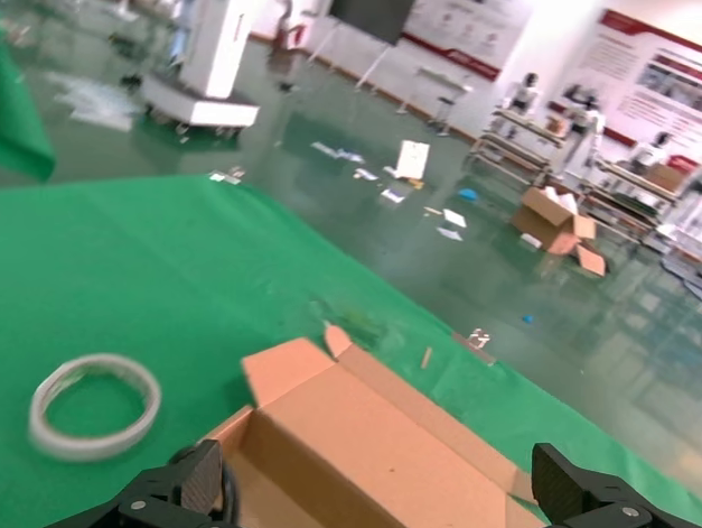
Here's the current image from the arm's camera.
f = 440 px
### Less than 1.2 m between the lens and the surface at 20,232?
Yes

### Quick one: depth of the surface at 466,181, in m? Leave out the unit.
5.12

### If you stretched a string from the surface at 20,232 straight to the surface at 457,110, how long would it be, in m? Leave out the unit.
7.36

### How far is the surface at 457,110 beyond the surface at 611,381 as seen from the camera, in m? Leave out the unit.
4.47

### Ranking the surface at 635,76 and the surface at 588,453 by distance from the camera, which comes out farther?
surface at 635,76

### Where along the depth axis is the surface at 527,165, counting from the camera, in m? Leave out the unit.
6.13

